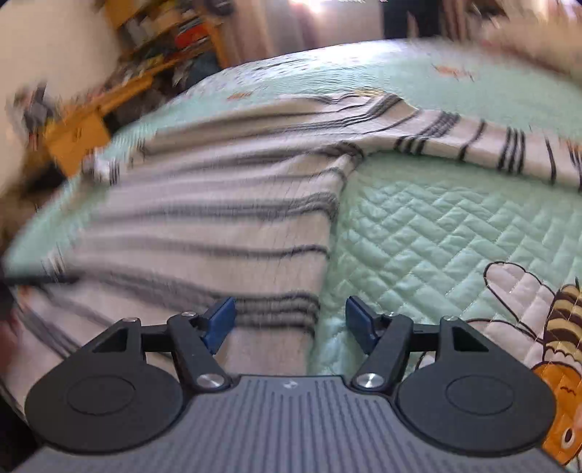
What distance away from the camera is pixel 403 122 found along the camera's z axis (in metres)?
0.294

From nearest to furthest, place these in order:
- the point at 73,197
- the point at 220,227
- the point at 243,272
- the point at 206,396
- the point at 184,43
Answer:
1. the point at 206,396
2. the point at 243,272
3. the point at 220,227
4. the point at 73,197
5. the point at 184,43

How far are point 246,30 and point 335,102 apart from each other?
6.874 ft

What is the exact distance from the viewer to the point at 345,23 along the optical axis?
5.483 feet

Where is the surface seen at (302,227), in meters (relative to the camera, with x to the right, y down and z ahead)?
(0.007, -0.007, 0.194)

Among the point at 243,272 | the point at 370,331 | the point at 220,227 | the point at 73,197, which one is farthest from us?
the point at 73,197

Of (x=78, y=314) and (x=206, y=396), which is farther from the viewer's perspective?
(x=78, y=314)

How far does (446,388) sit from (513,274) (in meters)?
0.134

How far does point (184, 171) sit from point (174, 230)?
0.438 ft

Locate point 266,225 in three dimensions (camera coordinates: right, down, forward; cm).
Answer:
(-2.0, -0.9, 20.8)

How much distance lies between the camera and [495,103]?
12.60 inches

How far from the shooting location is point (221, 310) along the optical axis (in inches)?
4.41

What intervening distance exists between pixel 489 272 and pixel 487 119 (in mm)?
280

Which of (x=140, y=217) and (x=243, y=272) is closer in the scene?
(x=243, y=272)

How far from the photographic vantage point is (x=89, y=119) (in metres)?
1.168

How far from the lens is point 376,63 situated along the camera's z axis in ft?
2.215

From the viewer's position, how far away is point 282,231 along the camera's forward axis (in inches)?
7.74

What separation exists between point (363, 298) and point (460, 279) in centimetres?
6.3

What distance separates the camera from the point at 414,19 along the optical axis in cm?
111.9

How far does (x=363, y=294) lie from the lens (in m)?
0.152

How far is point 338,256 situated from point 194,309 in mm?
102

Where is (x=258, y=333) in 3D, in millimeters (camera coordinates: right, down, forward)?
(-19, 54, 145)
